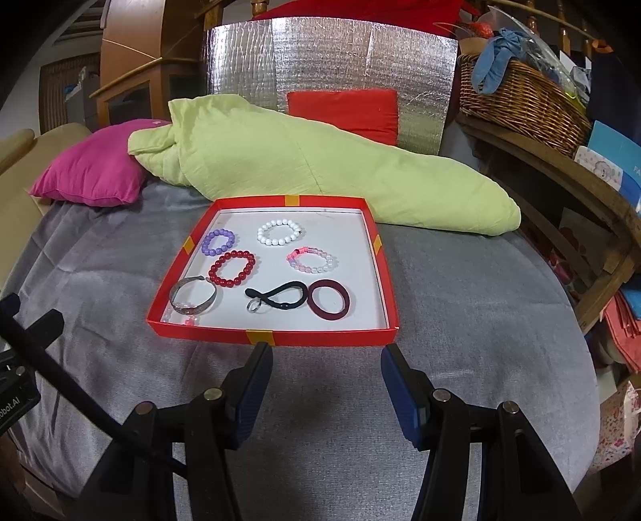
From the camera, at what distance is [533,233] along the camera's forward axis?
687 millimetres

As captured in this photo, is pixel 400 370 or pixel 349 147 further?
pixel 349 147

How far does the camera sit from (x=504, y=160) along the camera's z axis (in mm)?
751

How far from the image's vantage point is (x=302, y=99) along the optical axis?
73.0 cm

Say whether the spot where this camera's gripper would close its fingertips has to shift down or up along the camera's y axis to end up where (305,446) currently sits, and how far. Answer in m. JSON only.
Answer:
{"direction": "down", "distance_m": 0.095}

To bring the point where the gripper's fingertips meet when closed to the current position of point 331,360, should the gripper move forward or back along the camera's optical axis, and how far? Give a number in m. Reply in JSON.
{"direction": "forward", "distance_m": 0.096}

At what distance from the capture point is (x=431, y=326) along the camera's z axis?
0.855ft

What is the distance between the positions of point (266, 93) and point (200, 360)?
984 millimetres

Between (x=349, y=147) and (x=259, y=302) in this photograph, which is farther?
(x=349, y=147)

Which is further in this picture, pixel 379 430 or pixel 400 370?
pixel 379 430

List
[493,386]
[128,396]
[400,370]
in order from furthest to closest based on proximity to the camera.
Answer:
[493,386], [128,396], [400,370]

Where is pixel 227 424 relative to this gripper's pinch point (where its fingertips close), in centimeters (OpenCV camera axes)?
(-3.2, 0.9, -6.4)

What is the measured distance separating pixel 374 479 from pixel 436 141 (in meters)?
1.045

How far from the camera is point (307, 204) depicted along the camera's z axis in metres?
0.406

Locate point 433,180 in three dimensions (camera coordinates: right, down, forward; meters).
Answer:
(0.197, -0.185, 0.387)

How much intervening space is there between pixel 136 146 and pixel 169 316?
0.433 metres

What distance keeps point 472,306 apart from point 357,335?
182 mm

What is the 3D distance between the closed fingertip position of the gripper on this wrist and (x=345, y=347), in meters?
0.112

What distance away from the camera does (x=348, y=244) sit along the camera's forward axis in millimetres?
348

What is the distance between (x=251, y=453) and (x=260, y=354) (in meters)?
0.124

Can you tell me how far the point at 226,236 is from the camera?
1.168 feet

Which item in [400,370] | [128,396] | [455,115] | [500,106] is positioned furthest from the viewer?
[455,115]

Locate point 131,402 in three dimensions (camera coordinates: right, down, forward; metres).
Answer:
(-0.192, 0.120, 0.165)

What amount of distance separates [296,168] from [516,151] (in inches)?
23.62

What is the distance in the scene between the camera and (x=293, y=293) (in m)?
0.277

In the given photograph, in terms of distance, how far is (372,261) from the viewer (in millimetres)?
325

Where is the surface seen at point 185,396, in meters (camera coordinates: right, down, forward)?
(-0.129, 0.106, 0.184)
